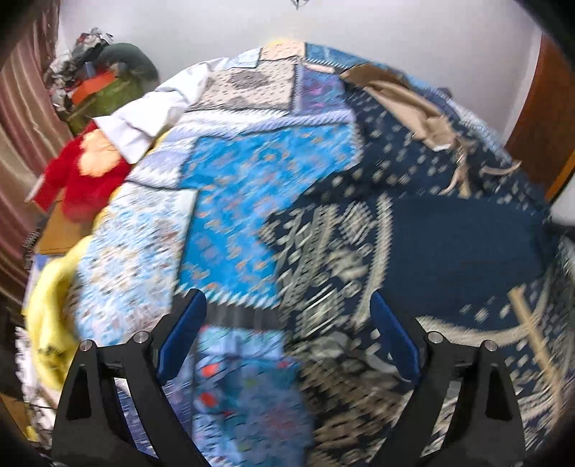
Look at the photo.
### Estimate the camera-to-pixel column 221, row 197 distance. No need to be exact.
The depth is 29cm.

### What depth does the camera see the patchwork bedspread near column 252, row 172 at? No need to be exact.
About 31cm.

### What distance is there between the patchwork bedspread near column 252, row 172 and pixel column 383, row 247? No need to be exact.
About 20cm, straight-line.

